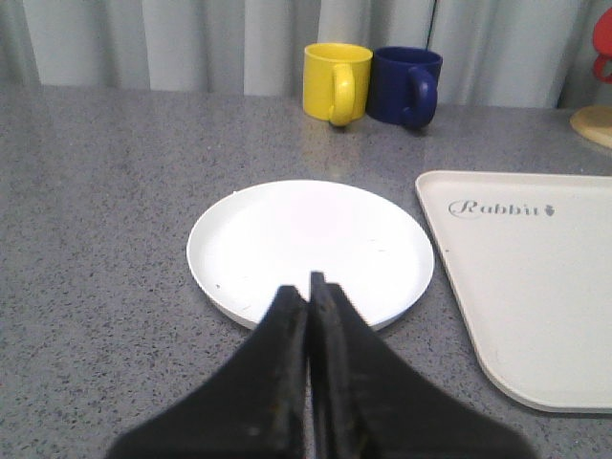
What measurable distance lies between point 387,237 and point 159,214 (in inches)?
7.95

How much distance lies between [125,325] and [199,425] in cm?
27.4

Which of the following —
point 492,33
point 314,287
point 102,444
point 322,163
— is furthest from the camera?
point 492,33

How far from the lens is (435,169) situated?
0.510 m

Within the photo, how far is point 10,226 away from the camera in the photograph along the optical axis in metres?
0.395

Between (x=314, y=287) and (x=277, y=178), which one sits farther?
(x=277, y=178)

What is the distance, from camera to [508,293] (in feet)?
1.129

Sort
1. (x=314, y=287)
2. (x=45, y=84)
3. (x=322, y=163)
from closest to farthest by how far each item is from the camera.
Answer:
(x=314, y=287)
(x=322, y=163)
(x=45, y=84)

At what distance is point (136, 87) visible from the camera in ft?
2.358

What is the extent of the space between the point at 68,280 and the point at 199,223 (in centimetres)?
10.1

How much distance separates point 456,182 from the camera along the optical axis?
0.480 meters

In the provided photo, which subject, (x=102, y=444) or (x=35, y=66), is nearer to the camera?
(x=102, y=444)

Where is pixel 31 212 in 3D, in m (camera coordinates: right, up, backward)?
(-0.240, -0.004, -0.412)

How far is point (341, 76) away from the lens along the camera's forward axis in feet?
1.842

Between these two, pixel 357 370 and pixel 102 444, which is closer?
pixel 357 370

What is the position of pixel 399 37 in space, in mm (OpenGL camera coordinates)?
(128, 236, -653)

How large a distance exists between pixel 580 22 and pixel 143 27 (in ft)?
1.948

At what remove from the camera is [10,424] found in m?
0.248

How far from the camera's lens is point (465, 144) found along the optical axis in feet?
1.869

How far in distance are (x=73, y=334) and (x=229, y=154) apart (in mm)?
271

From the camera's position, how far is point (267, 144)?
1.799 ft

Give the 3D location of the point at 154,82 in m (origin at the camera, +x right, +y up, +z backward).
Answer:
(-0.223, 0.183, -0.688)

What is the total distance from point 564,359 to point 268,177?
0.304 m
